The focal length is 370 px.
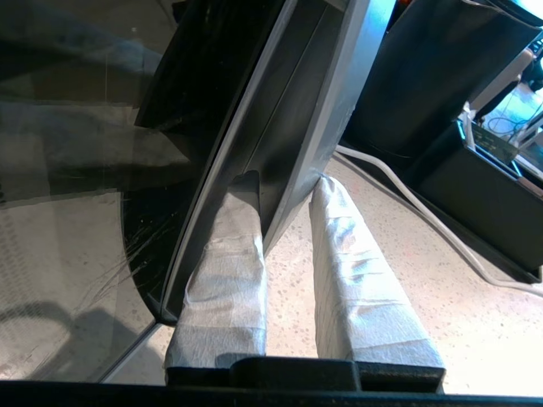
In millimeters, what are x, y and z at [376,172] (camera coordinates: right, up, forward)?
(129, 38, 461)

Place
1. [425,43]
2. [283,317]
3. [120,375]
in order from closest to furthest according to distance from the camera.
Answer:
[120,375]
[283,317]
[425,43]

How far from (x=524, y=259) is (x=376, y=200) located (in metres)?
0.179

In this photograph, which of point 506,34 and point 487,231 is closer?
point 506,34

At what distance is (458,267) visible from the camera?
42.3cm

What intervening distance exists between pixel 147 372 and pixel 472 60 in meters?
0.390

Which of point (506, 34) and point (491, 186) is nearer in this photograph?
point (506, 34)

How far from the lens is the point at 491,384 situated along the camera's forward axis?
344mm

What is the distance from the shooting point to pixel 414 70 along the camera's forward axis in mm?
388

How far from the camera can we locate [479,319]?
0.388m

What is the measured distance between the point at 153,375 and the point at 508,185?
385mm

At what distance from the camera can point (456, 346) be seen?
0.355m

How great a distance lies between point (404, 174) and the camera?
18.00 inches

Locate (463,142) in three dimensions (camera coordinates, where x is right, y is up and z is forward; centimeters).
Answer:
(20.2, 6.5, 39.8)

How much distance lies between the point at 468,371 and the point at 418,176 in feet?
0.703

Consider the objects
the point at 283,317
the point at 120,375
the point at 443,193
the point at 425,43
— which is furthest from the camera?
the point at 443,193

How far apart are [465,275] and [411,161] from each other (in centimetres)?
14.6

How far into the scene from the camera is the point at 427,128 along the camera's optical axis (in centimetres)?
43.0

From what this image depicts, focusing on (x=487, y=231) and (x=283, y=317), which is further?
(x=487, y=231)

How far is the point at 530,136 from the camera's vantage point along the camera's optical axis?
6.883ft

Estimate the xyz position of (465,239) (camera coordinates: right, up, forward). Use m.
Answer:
(0.228, -0.042, 0.444)

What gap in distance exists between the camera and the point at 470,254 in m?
0.427

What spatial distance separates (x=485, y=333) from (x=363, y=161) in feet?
0.742
